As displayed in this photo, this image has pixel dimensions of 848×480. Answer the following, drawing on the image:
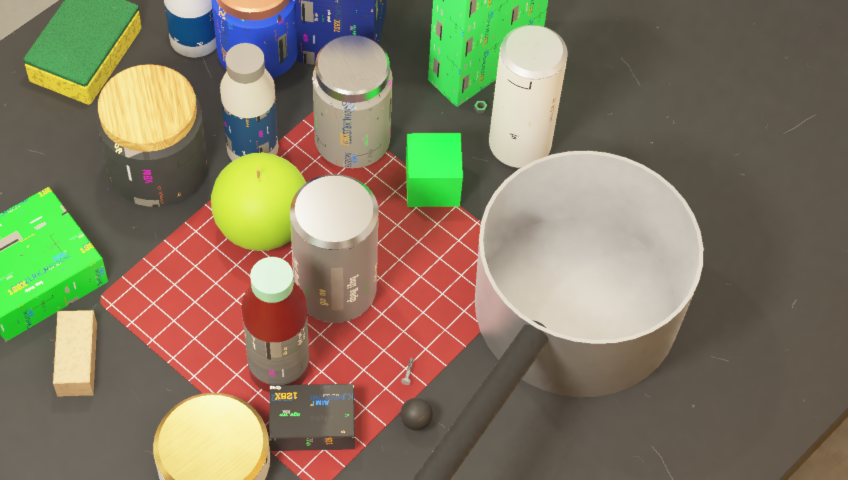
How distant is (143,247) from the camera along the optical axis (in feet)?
4.563

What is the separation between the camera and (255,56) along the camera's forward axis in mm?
1340

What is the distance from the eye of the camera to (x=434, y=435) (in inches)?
51.75

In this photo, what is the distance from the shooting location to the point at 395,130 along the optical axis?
1.459 meters

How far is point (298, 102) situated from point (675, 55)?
335 millimetres

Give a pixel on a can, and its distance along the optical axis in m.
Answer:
[527,94], 1.349 m

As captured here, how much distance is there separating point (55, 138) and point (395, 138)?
0.939ft

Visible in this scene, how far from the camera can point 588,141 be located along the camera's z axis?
1.461 meters

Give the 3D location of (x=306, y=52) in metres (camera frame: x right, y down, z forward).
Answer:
(-0.101, -0.162, 1.478)

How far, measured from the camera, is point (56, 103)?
1461 millimetres

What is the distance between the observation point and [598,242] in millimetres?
1403

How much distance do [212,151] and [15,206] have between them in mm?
174

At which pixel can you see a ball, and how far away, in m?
[416, 414], 1.297 m

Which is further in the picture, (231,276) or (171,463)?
(231,276)

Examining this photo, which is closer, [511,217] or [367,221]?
[367,221]

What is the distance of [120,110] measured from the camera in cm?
134.4

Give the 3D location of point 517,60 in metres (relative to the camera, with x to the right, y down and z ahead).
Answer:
(0.073, -0.140, 1.335)

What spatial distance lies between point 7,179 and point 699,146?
0.582 metres
